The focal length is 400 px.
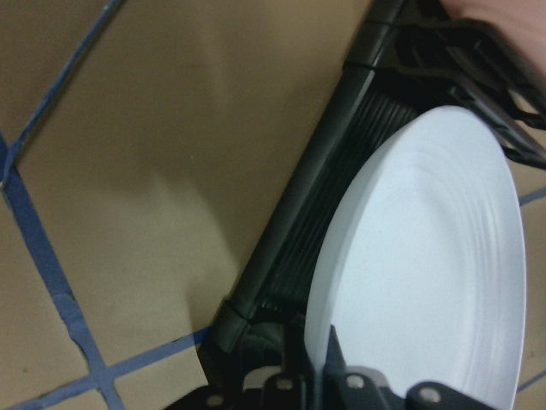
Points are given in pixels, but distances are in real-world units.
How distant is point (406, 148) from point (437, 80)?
4.6 cm

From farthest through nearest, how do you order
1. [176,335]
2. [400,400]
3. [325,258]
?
[176,335] → [325,258] → [400,400]

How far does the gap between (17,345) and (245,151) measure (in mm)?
152

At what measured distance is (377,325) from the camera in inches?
7.94

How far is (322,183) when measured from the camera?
22.4 cm

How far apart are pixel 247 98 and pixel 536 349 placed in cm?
42.5

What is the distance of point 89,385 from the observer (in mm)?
224

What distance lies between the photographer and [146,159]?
19.9 cm

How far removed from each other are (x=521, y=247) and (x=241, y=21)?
212mm

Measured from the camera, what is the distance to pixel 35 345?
205 mm

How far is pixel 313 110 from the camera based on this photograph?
0.747 feet

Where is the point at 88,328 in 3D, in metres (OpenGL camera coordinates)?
(-0.098, -0.066, -0.213)

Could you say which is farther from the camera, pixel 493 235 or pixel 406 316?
pixel 493 235

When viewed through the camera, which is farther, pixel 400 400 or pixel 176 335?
pixel 176 335

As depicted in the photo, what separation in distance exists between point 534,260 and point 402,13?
28.4 centimetres

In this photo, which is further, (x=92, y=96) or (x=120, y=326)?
(x=120, y=326)

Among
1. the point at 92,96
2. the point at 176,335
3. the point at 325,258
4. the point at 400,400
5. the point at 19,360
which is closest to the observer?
the point at 400,400

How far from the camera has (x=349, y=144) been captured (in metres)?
0.222

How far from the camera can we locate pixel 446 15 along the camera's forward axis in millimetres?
207

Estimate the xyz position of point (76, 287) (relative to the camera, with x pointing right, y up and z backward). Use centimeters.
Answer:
(-10.0, -4.2, -20.4)

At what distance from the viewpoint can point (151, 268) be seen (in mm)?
217

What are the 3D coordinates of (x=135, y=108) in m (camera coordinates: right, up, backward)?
(-0.065, 0.046, -0.190)

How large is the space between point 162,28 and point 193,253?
4.56 inches
